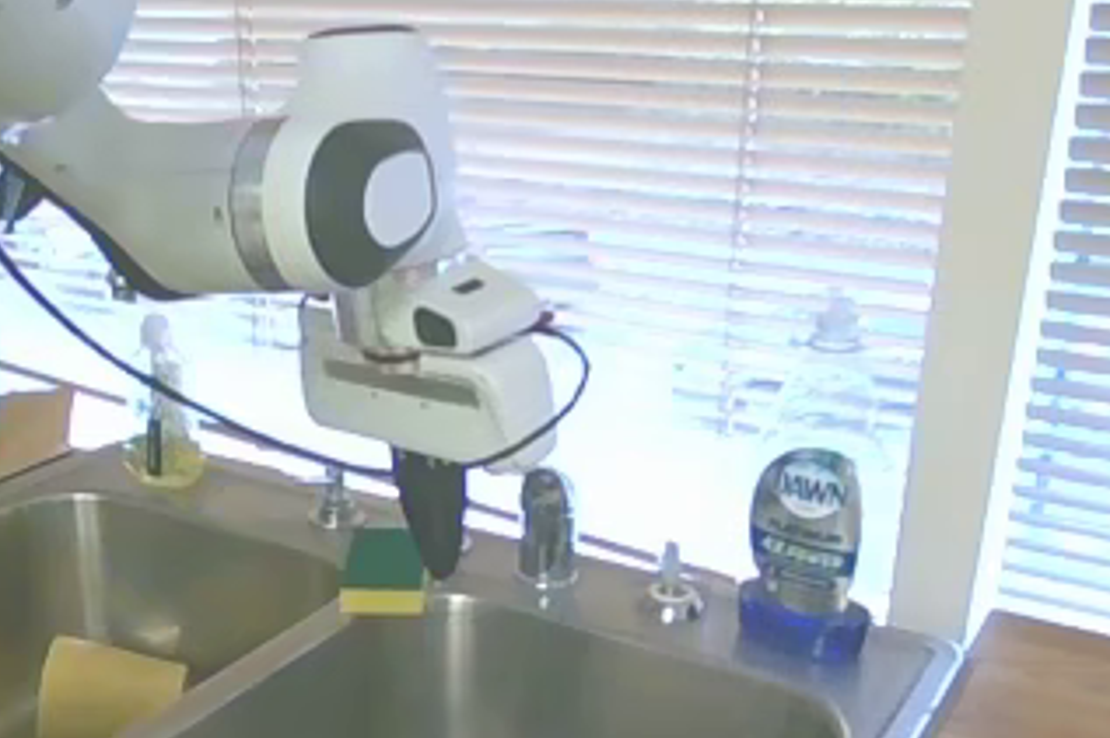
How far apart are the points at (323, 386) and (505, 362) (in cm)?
16.5
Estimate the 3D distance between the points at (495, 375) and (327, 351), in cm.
15.3
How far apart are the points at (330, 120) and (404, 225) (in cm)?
6.6
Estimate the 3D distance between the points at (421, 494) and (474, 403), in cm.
10.0
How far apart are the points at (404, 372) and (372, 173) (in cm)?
16.8
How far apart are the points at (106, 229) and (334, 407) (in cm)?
22.2
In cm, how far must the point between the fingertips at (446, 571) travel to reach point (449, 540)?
3.1
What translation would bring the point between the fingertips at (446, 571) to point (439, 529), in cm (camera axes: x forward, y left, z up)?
-3.4, 0.6, 2.7
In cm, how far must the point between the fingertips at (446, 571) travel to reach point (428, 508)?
5.5
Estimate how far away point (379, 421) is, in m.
0.88
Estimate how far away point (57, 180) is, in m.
0.68
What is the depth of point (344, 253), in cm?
69.6
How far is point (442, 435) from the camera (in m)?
0.83
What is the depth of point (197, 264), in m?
0.73
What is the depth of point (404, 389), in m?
0.85
